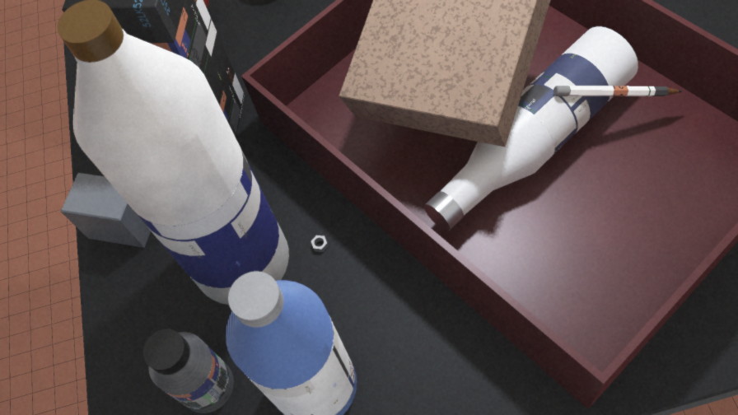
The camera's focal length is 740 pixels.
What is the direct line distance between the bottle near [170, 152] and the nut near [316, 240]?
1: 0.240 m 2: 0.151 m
1
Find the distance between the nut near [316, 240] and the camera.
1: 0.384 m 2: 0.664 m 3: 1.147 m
2
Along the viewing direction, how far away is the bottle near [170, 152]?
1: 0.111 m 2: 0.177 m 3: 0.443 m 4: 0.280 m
3
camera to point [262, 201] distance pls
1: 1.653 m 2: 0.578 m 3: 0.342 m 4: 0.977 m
2
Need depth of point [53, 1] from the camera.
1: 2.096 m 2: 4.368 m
1
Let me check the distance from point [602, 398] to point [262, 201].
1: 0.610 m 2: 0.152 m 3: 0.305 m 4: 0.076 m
3
